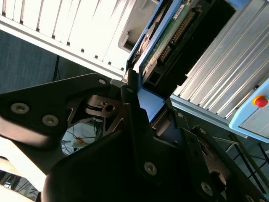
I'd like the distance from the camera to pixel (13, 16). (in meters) Maybe 0.403 m.
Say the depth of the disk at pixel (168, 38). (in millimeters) The disk at pixel (168, 38) sits about 121 mm away.
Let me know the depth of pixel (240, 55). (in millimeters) Pixel (240, 55) sits about 461 mm away.
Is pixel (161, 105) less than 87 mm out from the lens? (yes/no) No.
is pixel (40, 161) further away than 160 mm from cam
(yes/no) No.
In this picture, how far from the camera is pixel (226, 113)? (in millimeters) That's 566 mm.
